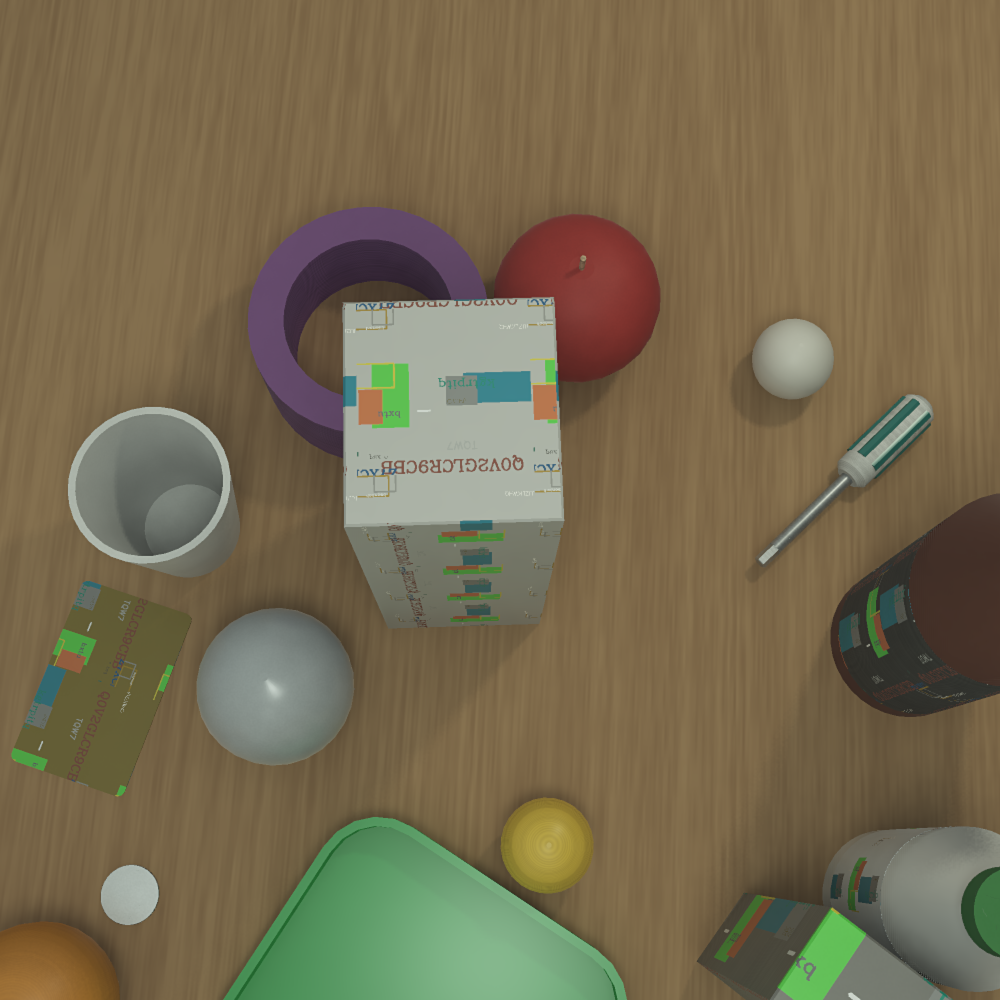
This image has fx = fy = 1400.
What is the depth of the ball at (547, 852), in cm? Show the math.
True size ≈ 3.8 cm
Edge pixels: (547, 798), (547, 892)
Apparent size = 892 − 798 = 94 px
Depth = focal length × true size ÷ apparent size = 1400 × 3.8 ÷ 94 = 56.6 cm
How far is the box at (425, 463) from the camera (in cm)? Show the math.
True size ≈ 6.9 cm
Edge pixels: (344, 466), (561, 460)
Apparent size = √((561 − 344)² + (466 − 460)²) = 217 px
Depth = focal length × true size ÷ apparent size = 1400 × 6.9 ÷ 217 = 44.5 cm
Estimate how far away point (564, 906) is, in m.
0.610
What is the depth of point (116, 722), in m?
0.627
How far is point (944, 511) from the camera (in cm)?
65.5
